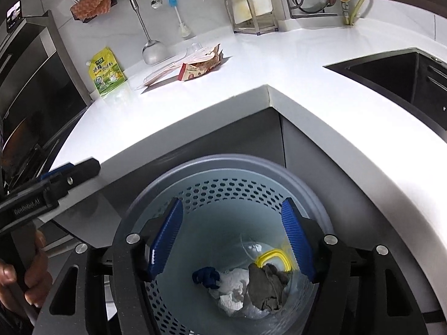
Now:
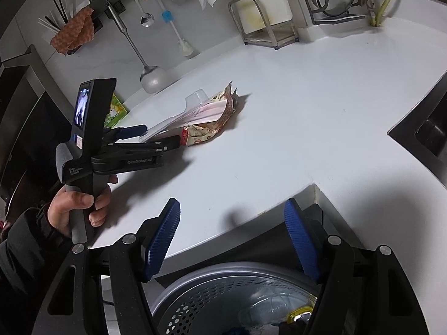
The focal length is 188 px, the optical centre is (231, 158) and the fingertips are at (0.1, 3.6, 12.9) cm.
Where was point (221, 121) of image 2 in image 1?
[209, 64]
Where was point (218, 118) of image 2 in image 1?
[207, 59]
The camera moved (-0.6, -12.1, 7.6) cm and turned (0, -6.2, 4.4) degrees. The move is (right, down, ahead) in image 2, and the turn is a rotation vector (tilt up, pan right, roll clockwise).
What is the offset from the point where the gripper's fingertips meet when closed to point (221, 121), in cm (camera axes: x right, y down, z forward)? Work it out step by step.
In image 1: (209, 64)
Lens distortion: too large to triangulate
Depth by eye ≈ 24.0 cm
Right of the camera = (x - centre x) · depth / focal length = (221 - 231) · 24.0 / 188 = -1.3 cm
Down from the camera = (y - centre y) · depth / focal length = (121 - 158) · 24.0 / 188 = -4.7 cm
Offset = (right, down, depth) - fingertips = (-1.3, -4.7, 24.0) - (0.1, 3.6, 12.9) = (-1.4, -8.3, 11.1) cm
Is that point where the fingertips would close? no
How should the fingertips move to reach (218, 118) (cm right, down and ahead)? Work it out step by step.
In image 1: (207, 59)
Lens distortion: too large to triangulate
Depth by eye ≈ 22.2 cm
Right of the camera ≈ -1.7 cm
Down from the camera ≈ -4.9 cm
Offset = (right, down, depth) - fingertips = (-1.7, -4.9, 22.2) - (0.1, 3.6, 12.9) = (-1.8, -8.5, 9.3) cm
Is that point where the fingertips would close? no
